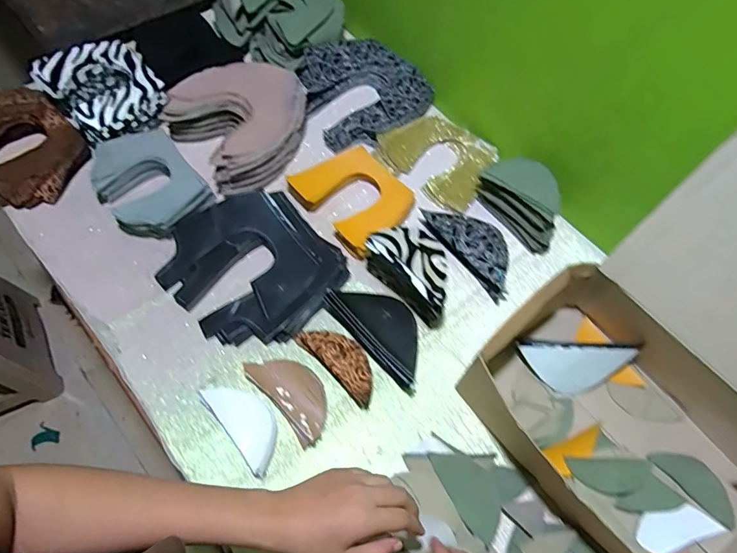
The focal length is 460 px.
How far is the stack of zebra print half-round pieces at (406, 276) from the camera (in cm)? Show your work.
Endpoints: (366, 240), (443, 313)
Actual size ≈ 13.4 cm
Size in pixels = √((443 - 366)² + (313 - 240)²) = 106 px
Distance from the camera = focal length × actual size / size in pixels = 460 × 13.4 / 106 = 58.2 cm
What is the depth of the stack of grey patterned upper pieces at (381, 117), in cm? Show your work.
Endpoints: (325, 143), (430, 84)
Actual size ≈ 18.7 cm
Size in pixels = √((430 - 325)² + (143 - 84)²) = 120 px
Distance from the camera = focal length × actual size / size in pixels = 460 × 18.7 / 120 = 71.7 cm
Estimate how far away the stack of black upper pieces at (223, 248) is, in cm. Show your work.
Endpoints: (190, 215), (302, 329)
Actual size ≈ 20.4 cm
Size in pixels = √((302 - 190)² + (329 - 215)²) = 160 px
Distance from the camera = focal length × actual size / size in pixels = 460 × 20.4 / 160 = 58.6 cm
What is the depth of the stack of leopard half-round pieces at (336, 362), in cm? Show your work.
Endpoints: (298, 334), (369, 406)
Actual size ≈ 12.2 cm
Size in pixels = √((369 - 298)² + (406 - 334)²) = 101 px
Distance from the camera = focal length × actual size / size in pixels = 460 × 12.2 / 101 = 55.6 cm
